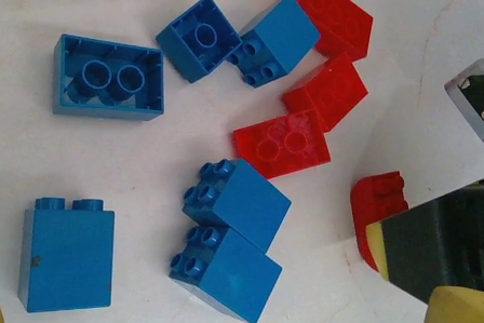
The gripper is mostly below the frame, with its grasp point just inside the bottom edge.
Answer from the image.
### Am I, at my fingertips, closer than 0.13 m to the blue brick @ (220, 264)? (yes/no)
yes

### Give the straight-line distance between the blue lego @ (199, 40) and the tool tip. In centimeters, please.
approx. 15.4 cm

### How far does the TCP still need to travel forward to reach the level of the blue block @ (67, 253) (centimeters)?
approx. 6.1 cm

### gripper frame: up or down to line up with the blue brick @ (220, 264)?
down

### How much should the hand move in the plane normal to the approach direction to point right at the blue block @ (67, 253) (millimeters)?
left 56 mm, down 34 mm

